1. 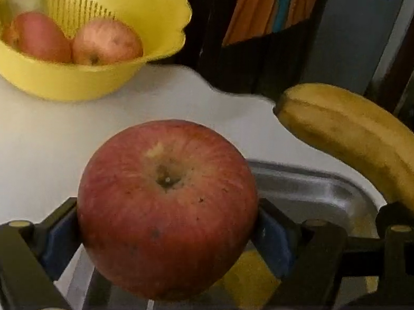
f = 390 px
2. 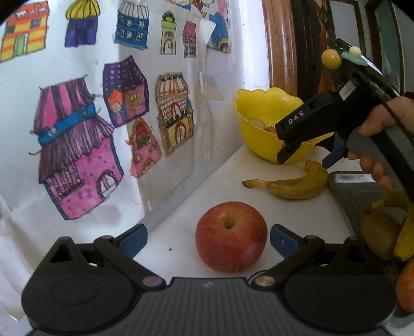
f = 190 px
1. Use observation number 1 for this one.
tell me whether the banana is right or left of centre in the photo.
right
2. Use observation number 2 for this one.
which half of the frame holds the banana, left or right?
right
